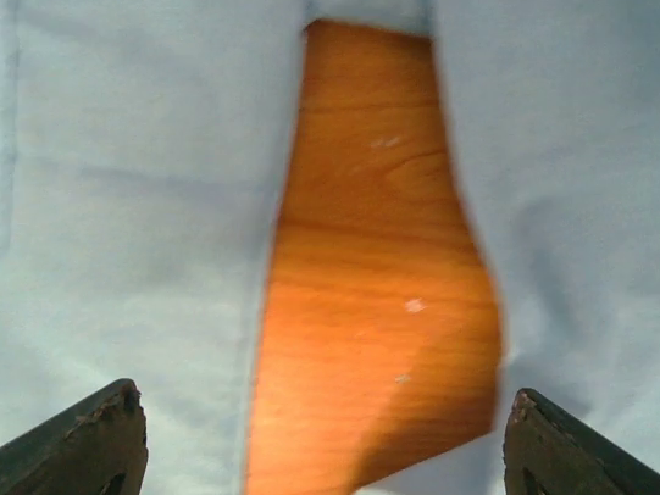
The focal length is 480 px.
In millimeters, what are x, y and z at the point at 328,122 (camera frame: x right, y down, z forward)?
(0, -34, 128)

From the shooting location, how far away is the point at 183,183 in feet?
0.420

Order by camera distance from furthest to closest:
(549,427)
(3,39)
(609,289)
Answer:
(609,289) → (3,39) → (549,427)

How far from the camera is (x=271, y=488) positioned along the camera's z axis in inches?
5.87

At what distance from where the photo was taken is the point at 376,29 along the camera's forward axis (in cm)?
12.4

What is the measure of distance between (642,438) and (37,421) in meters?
0.183

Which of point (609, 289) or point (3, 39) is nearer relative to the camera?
point (3, 39)

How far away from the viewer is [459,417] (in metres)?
0.148

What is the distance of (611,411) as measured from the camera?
0.478ft

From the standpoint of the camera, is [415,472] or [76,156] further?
[415,472]

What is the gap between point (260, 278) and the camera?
0.134 m

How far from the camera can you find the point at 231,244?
0.432ft

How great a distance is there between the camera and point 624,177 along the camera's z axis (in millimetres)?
132

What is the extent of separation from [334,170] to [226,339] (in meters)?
0.057

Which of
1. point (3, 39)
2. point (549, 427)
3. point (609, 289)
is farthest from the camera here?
point (609, 289)

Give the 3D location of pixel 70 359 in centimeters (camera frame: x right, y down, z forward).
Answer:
(-7.5, 3.2, 13.5)

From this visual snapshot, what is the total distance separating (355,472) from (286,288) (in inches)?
2.50

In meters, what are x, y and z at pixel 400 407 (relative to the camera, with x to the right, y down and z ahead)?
(0.021, 0.049, 0.146)

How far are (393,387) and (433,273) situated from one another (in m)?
0.037

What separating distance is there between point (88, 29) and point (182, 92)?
0.028 metres

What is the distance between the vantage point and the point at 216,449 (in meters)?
0.144

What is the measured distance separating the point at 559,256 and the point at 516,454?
0.211 ft

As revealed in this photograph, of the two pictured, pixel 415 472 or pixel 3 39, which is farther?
pixel 415 472
